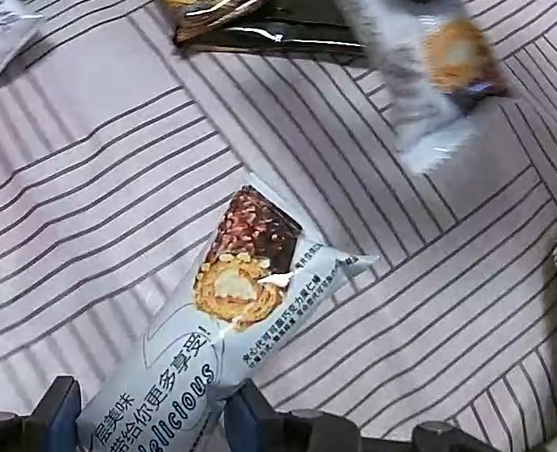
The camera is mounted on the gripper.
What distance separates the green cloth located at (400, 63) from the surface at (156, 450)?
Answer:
I can't spot any green cloth.
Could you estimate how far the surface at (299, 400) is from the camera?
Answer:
23 centimeters
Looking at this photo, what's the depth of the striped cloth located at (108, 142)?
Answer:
26 centimeters
